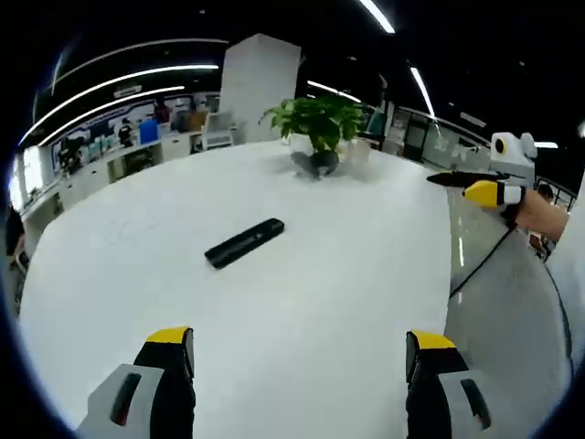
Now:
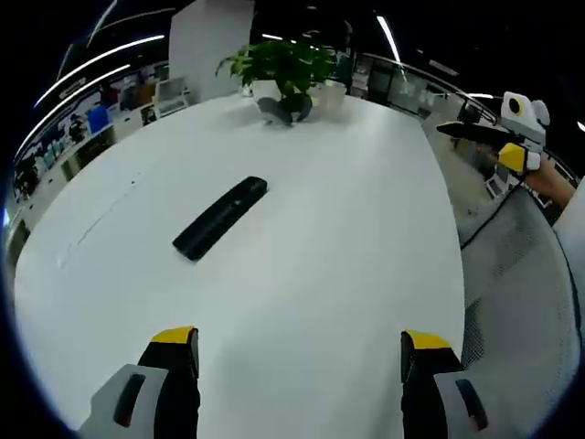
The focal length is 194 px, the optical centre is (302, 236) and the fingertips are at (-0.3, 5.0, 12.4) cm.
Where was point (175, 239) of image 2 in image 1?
[206, 252]
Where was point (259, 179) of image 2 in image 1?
[279, 221]
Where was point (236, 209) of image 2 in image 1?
[257, 240]
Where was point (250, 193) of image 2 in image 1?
[271, 230]
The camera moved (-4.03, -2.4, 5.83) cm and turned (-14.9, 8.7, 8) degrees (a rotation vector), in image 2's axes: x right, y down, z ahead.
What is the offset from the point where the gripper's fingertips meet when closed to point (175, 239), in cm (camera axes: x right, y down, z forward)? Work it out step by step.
In image 1: (206, 252)
Lens distortion: too large to triangulate
Estimated depth ≈ 19.1 cm
Right of the camera ≈ -15.0 cm
Down from the camera ≈ 0.3 cm
From the fingertips = (right, down, depth) - fingertips = (-15.0, 0.3, 19.1) - (-0.3, 5.0, 12.4) = (-14.7, -4.7, 6.7) cm
Would the fingertips close on that exact spot? no
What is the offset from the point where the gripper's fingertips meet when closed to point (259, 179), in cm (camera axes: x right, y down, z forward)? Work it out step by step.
In image 1: (279, 221)
Lens distortion: too large to triangulate
Estimated depth ≈ 26.6 cm
Right of the camera ≈ -6.3 cm
Down from the camera ≈ -8.1 cm
From the fingertips = (right, down, depth) - fingertips = (-6.3, -8.1, 26.6) - (-0.3, 5.0, 12.4) = (-6.0, -13.1, 14.2) cm
Would the fingertips close on that exact spot? no
